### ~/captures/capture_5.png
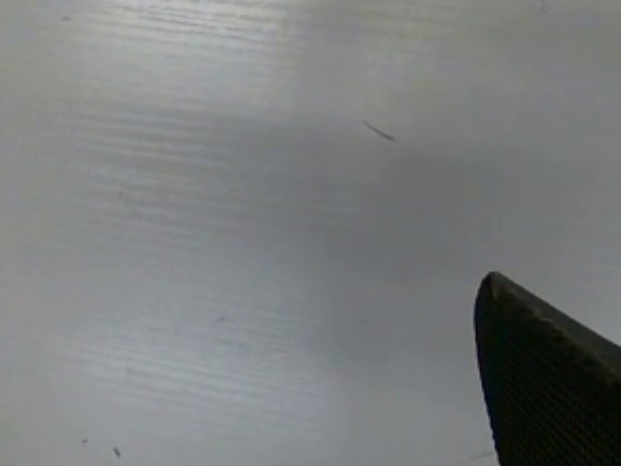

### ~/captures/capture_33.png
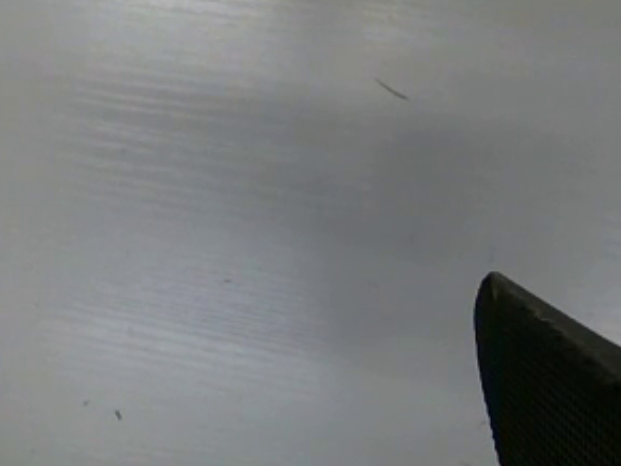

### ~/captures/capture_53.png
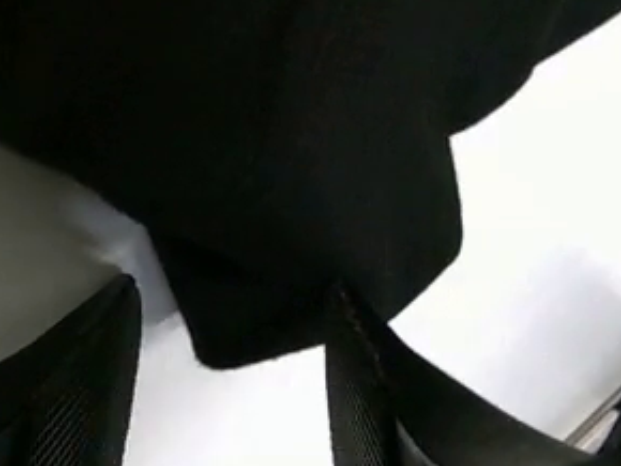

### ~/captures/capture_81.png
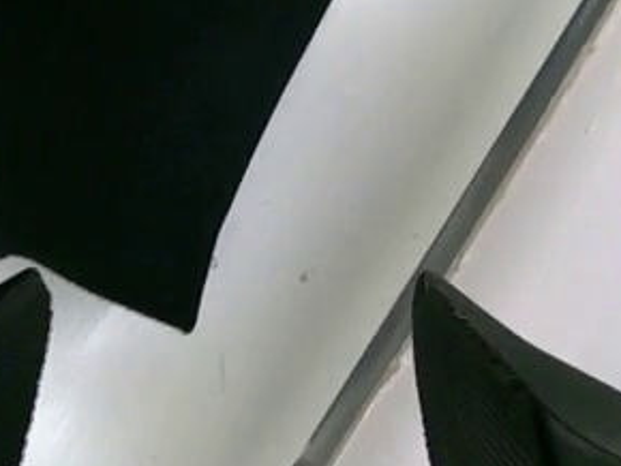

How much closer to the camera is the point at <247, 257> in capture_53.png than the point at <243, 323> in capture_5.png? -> 6.5 in
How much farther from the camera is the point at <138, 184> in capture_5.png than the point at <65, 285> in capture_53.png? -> 6.3 in
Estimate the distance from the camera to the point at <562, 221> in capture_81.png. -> around 14.7 in
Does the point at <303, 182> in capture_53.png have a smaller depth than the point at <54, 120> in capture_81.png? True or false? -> true
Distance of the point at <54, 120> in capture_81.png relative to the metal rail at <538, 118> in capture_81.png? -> around 7.8 in
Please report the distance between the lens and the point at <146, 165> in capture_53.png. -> around 4.9 in
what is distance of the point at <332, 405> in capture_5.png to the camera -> around 12.5 in
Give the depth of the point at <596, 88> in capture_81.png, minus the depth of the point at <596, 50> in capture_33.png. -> 3.2 in
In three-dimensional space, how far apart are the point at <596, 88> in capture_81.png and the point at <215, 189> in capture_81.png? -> around 6.8 in
